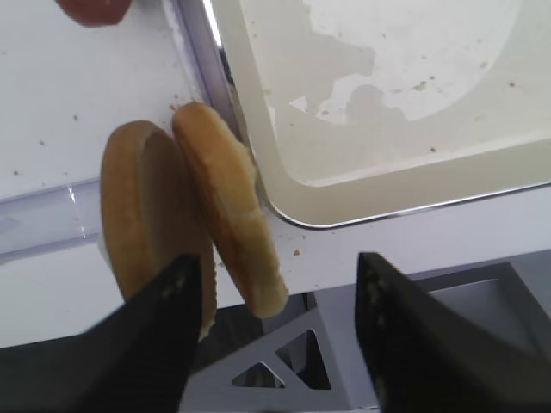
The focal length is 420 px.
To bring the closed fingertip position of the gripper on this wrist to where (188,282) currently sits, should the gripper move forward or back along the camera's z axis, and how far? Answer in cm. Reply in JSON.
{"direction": "back", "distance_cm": 1.8}

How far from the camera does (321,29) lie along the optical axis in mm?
179

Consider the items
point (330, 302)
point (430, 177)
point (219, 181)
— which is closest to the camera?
point (219, 181)

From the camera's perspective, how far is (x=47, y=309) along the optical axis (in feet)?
0.829

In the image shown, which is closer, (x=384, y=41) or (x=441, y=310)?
(x=441, y=310)

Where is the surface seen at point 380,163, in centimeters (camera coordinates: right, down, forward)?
(5.1, -1.1, 20.8)

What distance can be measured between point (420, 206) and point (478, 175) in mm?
32

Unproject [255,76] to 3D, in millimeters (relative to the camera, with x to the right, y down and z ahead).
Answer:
(-9, -49, 186)

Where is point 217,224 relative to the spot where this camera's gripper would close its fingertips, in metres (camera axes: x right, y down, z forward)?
(-0.021, -0.015, 0.025)

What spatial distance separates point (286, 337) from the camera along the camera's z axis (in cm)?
41.0

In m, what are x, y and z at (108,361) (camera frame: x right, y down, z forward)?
(-0.026, 0.027, 0.066)

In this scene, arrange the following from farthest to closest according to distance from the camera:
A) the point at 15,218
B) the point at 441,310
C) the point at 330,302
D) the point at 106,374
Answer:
the point at 330,302 > the point at 15,218 > the point at 441,310 > the point at 106,374

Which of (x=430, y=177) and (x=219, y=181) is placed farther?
(x=430, y=177)

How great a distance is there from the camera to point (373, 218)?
19.4 centimetres

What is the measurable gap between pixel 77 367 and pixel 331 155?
15.9cm

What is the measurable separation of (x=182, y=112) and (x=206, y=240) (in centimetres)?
6.6

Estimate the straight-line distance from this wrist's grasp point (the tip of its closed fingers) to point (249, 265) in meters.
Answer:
0.016

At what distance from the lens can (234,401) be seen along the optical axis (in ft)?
1.013

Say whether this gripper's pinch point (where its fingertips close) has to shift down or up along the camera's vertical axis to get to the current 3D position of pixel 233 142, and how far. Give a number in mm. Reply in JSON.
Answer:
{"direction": "up", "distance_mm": 43}

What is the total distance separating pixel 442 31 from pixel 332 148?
68 millimetres

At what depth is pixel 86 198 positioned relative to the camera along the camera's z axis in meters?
0.217

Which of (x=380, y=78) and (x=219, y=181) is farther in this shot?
(x=380, y=78)

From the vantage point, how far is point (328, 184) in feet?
0.698

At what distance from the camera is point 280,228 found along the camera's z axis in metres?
0.229

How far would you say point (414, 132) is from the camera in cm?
20.1

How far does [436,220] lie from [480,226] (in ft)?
0.080

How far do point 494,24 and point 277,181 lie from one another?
0.115m
